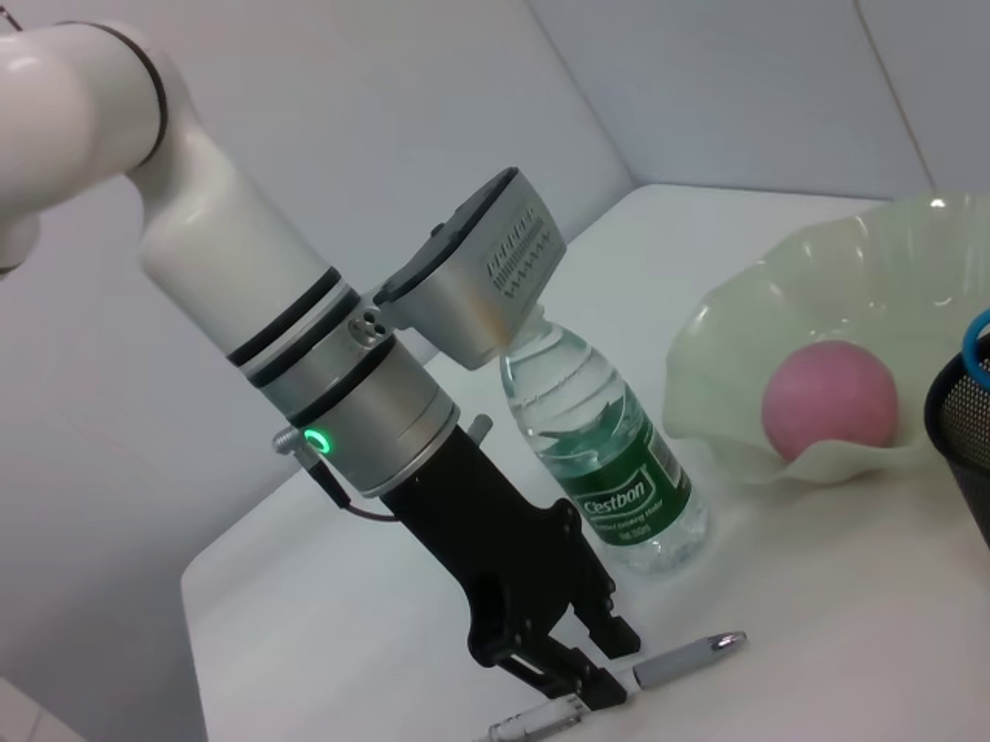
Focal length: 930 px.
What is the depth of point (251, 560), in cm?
80.2
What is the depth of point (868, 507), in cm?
45.8
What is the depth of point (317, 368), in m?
0.372
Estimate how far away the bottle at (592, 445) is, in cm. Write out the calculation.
Physical span: about 5.6 cm
Opposite edges: (554, 475), (642, 409)
Span in the image = sqrt((642 - 554)^2 + (475 - 409)^2) = 110 px
Depth = focal length * physical span / span in the image = 930 * 5.6 / 110 = 47.3 cm
